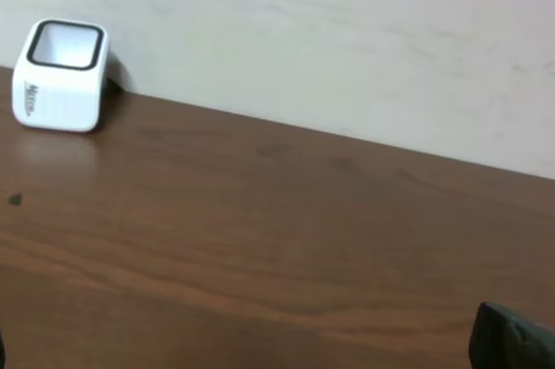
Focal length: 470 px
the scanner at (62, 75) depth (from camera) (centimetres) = 46.1
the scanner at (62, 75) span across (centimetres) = 8.5
